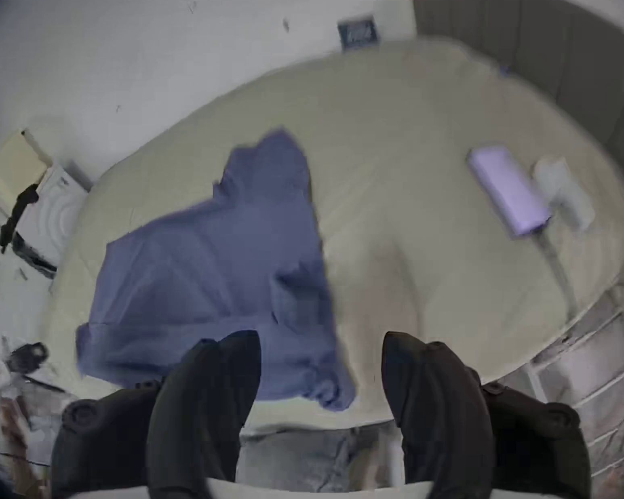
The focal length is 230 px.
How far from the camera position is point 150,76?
2.375 feet

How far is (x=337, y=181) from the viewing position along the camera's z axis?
371 millimetres

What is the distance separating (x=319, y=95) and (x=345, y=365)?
25.21 inches

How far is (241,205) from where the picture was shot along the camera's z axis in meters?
0.395

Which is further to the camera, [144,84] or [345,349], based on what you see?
[144,84]

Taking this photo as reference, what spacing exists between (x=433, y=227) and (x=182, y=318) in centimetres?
41.0

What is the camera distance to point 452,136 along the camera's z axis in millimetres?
340

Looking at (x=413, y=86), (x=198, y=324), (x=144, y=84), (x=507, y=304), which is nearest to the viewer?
(x=507, y=304)

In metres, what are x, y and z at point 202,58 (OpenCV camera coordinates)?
(-0.526, -0.866, 0.736)

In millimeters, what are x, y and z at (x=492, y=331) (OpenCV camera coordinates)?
(214, 104, 209)

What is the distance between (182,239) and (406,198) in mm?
409

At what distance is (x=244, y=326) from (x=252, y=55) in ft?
3.667

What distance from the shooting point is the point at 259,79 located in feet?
2.775

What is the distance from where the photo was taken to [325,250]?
1.052 ft

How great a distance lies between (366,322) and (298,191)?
9.06 inches

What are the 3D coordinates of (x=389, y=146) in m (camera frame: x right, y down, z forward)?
(0.140, -0.186, 0.372)

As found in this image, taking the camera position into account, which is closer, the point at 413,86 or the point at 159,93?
the point at 413,86

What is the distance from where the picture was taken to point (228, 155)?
0.522m

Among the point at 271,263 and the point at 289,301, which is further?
the point at 271,263

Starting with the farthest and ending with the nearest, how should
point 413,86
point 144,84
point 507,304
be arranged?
point 144,84 > point 413,86 > point 507,304

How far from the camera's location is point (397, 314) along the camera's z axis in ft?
0.841

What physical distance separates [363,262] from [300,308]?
103mm

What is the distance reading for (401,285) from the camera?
27.1 cm
